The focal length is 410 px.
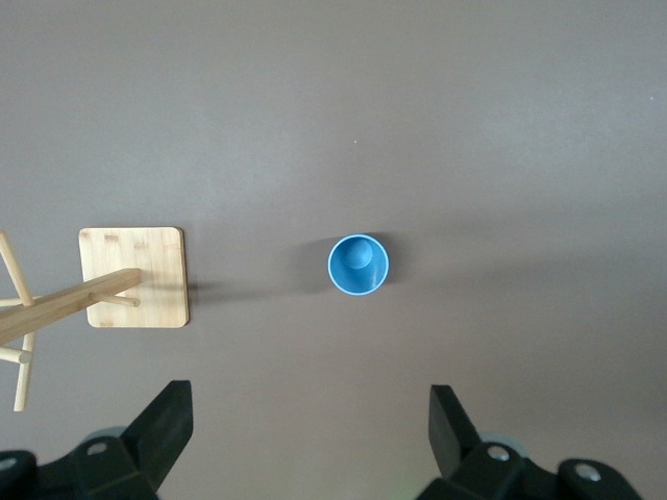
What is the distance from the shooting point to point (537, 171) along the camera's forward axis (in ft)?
1.98

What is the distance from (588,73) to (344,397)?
2.022 feet

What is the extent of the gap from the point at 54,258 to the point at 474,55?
0.72 m

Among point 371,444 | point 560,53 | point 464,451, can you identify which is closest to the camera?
point 464,451

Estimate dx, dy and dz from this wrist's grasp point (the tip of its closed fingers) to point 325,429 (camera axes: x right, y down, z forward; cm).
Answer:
(-0.8, 23.2, 51.1)

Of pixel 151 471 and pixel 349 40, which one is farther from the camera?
pixel 349 40

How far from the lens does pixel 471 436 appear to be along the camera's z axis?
0.383ft

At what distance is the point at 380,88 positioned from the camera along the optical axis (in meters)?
0.59

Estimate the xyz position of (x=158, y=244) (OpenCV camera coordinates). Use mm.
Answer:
(-276, -16, 624)

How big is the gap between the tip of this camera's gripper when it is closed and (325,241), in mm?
471

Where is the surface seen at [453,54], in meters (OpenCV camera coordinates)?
(0.170, -0.290, 0.581)

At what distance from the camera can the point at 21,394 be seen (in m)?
0.41

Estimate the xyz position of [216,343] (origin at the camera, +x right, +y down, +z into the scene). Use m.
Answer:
(-0.196, 0.145, 0.657)

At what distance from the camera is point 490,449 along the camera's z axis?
10.8 centimetres

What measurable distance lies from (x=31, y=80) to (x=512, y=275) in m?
0.79

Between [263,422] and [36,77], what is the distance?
642 mm

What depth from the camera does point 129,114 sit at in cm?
60.6

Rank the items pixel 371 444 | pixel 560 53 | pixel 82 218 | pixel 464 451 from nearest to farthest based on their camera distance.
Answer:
1. pixel 464 451
2. pixel 560 53
3. pixel 82 218
4. pixel 371 444

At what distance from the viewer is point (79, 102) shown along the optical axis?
1.984ft

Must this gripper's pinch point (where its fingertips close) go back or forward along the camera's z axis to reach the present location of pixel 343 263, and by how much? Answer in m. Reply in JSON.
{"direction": "forward", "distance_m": 0.464}

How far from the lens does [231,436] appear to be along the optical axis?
682mm

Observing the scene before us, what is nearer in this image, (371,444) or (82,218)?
(82,218)

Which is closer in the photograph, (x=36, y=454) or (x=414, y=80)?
(x=414, y=80)

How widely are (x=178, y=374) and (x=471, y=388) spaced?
48.3cm

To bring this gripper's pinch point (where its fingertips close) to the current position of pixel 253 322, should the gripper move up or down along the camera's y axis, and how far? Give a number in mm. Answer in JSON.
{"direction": "down", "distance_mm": 47}

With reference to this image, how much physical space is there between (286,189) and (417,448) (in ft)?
1.57

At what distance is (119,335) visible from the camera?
65.9 cm
